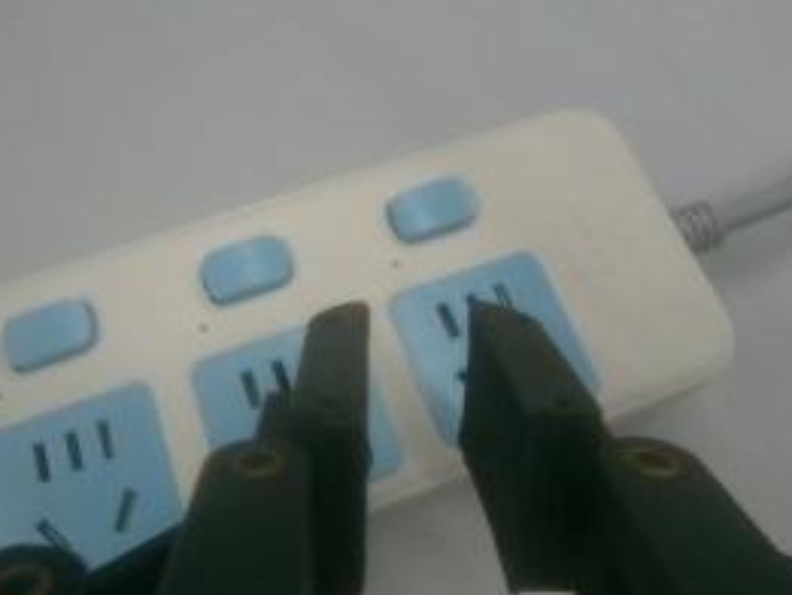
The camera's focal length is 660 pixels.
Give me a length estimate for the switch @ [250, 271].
1.9 centimetres.
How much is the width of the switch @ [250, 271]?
1.3 centimetres.
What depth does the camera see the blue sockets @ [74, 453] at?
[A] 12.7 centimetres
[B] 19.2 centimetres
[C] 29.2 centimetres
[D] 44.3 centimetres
[A]
